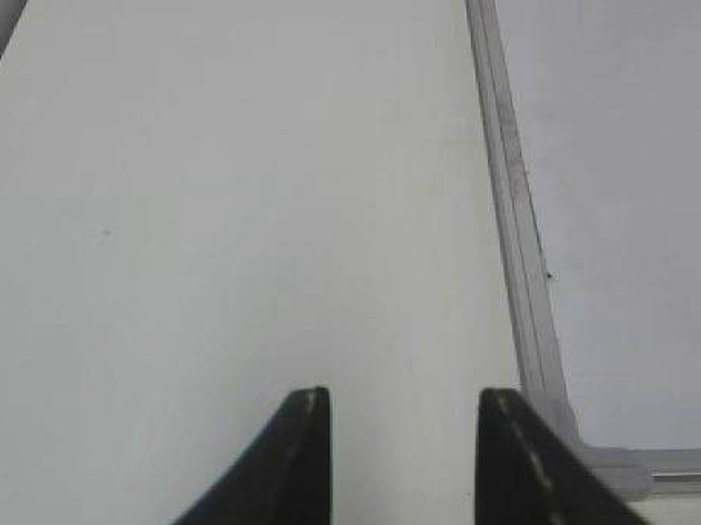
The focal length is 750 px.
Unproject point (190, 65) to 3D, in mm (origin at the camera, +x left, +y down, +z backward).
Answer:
(113, -140, -536)

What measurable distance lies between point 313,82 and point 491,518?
0.45 metres

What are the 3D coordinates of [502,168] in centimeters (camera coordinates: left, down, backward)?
(-9.3, -5.8, -46.0)

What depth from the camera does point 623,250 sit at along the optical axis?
41.6cm

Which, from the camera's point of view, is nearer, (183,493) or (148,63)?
(183,493)

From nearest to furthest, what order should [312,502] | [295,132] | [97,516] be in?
[312,502], [97,516], [295,132]

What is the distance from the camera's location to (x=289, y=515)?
0.286ft

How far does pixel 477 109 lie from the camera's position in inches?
19.50

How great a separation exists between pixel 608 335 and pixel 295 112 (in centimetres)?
24.7

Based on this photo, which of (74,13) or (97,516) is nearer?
(97,516)

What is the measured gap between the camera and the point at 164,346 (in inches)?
15.61

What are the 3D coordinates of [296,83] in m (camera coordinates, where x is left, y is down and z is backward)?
(0.037, -0.123, -0.520)

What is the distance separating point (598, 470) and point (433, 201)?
7.05 inches

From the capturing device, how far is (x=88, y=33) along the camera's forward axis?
56.4 cm

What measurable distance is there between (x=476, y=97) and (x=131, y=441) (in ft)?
1.00

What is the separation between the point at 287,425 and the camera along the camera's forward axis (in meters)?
0.10

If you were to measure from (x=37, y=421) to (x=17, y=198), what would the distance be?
0.15 meters

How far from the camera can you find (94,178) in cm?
47.3

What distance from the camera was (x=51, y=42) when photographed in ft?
1.83

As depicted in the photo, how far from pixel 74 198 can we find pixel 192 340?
13.2cm

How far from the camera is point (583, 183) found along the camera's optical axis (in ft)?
1.47

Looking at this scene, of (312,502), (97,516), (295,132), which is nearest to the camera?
(312,502)

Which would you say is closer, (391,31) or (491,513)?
(491,513)
